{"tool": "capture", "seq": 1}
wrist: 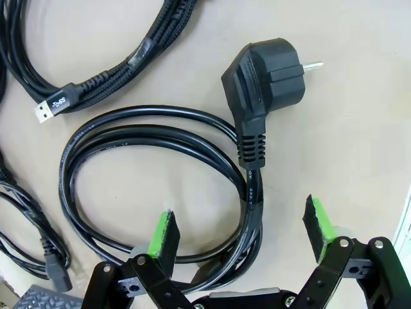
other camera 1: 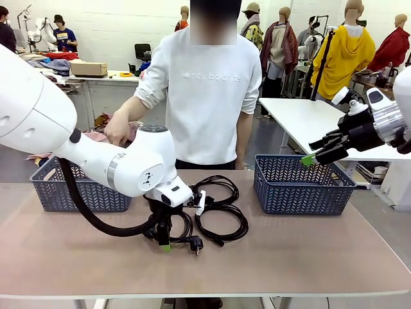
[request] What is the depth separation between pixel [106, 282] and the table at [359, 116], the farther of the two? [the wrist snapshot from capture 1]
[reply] 5.3cm
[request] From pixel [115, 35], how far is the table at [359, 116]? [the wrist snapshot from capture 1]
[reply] 17.5cm
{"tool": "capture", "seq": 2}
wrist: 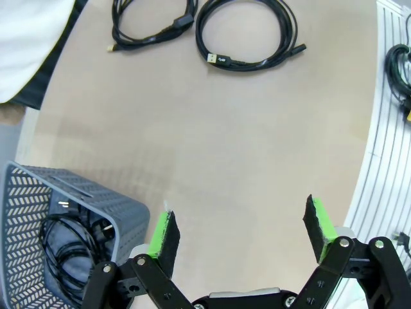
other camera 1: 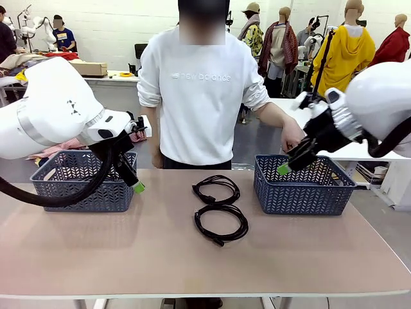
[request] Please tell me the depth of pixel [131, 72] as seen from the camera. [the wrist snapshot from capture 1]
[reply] 12.5cm
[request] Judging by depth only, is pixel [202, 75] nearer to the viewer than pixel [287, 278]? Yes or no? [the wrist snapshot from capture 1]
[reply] yes
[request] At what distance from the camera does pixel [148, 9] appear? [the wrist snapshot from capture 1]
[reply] 12.3cm
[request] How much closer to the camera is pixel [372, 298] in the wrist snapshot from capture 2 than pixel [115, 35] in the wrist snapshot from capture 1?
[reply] 5.8cm
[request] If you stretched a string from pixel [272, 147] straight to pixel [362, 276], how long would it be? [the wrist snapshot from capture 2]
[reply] 26.4cm
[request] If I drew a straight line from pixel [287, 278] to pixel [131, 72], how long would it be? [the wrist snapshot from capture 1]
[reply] 21.5cm
